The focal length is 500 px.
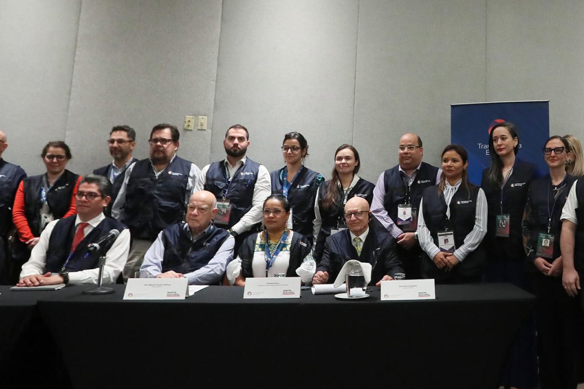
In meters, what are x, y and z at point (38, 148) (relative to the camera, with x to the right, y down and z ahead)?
(-2.18, -0.40, 4.34)

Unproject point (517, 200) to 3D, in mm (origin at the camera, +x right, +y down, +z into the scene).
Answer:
(1401, 39, 3037)

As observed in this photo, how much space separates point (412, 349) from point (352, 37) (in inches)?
128

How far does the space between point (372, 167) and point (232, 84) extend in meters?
1.48

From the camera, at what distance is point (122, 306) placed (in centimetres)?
202

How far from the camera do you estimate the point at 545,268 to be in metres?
2.73

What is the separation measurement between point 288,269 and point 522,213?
148 cm

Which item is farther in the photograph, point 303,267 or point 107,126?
point 107,126

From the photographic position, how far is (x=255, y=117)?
174 inches

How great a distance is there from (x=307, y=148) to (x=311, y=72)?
0.72 meters

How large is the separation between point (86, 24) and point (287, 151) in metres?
2.27

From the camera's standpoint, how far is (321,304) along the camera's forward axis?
2057 millimetres

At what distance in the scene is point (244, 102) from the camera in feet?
14.6

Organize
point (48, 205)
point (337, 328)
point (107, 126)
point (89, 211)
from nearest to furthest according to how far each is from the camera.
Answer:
point (337, 328), point (89, 211), point (48, 205), point (107, 126)

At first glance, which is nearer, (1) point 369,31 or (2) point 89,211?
(2) point 89,211

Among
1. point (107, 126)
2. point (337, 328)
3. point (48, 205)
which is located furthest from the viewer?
point (107, 126)

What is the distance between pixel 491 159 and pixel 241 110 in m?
2.19

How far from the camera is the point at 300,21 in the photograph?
454 cm

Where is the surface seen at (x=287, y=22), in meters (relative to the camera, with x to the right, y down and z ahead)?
(-0.04, -1.59, 4.53)

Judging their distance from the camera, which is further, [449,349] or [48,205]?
[48,205]

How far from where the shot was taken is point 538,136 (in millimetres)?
4053

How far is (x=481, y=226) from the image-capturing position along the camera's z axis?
296 centimetres

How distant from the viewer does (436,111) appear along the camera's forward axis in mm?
4545
